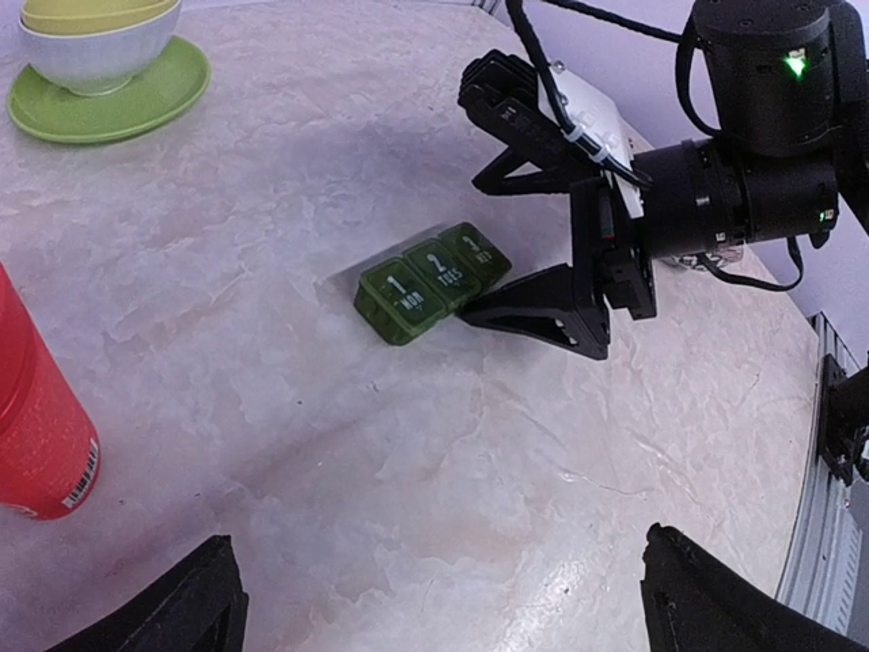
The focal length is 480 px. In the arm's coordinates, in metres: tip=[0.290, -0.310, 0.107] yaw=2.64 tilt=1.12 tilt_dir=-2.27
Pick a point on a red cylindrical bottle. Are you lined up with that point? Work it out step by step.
Red cylindrical bottle: at (49, 442)
Going straight down, the gripper lands at: (345, 592)
Error right in the image ≈ -0.106 m
Error up in the image ≈ 0.022 m
Image right, in the arm's axes = (cos(yaw), sin(yaw)) = (cos(2.64), sin(2.64)) = (-0.877, 0.481)
Image up, in the arm's axes = (-sin(yaw), cos(yaw)) = (-0.481, -0.877)
Move = error right * image right + error up * image up = -0.106 * (-0.877, 0.481) + 0.022 * (-0.481, -0.877) = (0.082, -0.070) m
Goal = tip + move = (0.290, -0.310) + (0.082, -0.070) = (0.372, -0.380) m
Distance to move = sqrt(0.082^2 + (-0.070)^2) = 0.108 m
Lined up (within 0.02 m)? 0.108 >= 0.02, so no
